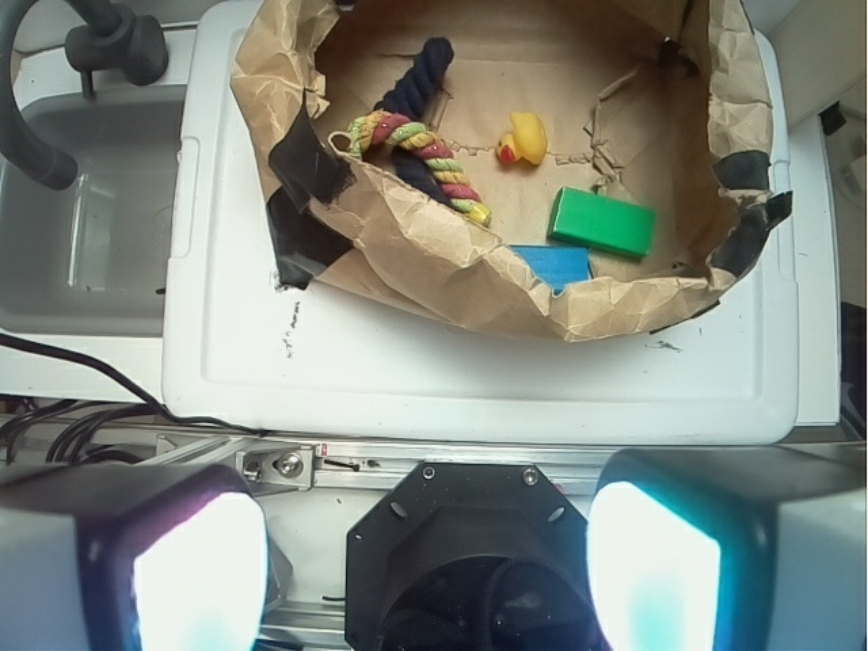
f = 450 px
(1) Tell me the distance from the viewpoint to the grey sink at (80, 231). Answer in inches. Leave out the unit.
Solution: 13.7
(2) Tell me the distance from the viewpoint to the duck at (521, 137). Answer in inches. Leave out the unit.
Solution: 10.7
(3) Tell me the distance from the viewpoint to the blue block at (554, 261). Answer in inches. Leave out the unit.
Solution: 10.8
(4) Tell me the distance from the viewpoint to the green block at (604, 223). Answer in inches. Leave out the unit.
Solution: 10.7
